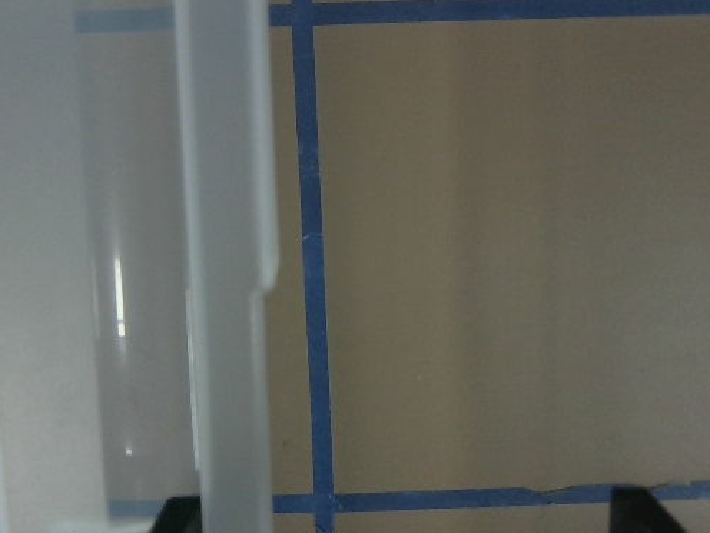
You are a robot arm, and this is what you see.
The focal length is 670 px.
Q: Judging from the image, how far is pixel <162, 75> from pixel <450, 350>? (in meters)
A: 0.192m.
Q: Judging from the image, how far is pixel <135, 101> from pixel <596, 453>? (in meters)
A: 0.286m.
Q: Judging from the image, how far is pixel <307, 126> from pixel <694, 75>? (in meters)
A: 0.186m.
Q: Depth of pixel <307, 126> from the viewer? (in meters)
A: 0.317m.
